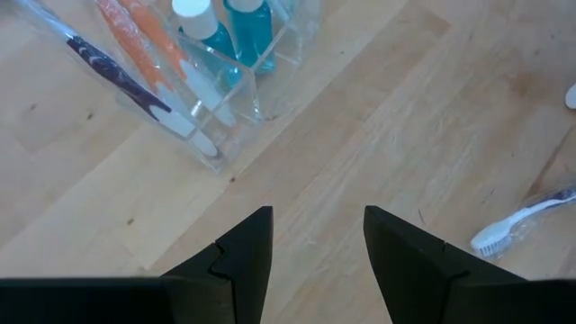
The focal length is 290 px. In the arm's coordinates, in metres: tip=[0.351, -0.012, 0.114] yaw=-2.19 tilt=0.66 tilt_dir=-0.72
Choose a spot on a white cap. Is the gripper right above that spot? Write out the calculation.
White cap: pixel (193, 19)
Spot straight below the gripper: (291, 236)
Error right in the picture ≈ -0.066 m
Error up in the picture ≈ 0.116 m
Picture right, in the arm's axes = (cos(yaw), sin(yaw)) = (cos(-2.19), sin(-2.19)) = (-0.580, -0.814)
Picture up, in the arm's axes = (-sin(yaw), cos(yaw)) = (0.814, -0.580)
Move = error right · picture right + error up · picture up = -0.066 · (-0.580, -0.814) + 0.116 · (0.814, -0.580) = (0.133, -0.014) m
Goal = tip + move = (0.351, -0.012) + (0.133, -0.014) = (0.484, -0.026) m
Distance to move = √(0.133² + (-0.014)²) = 0.134 m
Lined up (within 0.02 m)? 0.134 ≥ 0.02, so no
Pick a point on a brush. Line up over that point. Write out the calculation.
Brush: pixel (490, 241)
Spot straight below the gripper: (291, 236)
Error right in the picture ≈ 0.148 m
Error up in the picture ≈ -0.004 m
Picture right, in the arm's axes = (cos(yaw), sin(yaw)) = (cos(-2.19), sin(-2.19)) = (-0.580, -0.814)
Picture up, in the arm's axes = (-sin(yaw), cos(yaw)) = (0.814, -0.580)
Move = error right · picture right + error up · picture up = 0.148 · (-0.580, -0.814) + (-0.004) · (0.814, -0.580) = (-0.089, -0.118) m
Goal = tip + move = (0.351, -0.012) + (-0.089, -0.118) = (0.262, -0.130) m
Distance to move = √((-0.089)² + (-0.118)²) = 0.148 m
Lined up to begin with (within 0.02 m)? 0.148 ≥ 0.02, so no
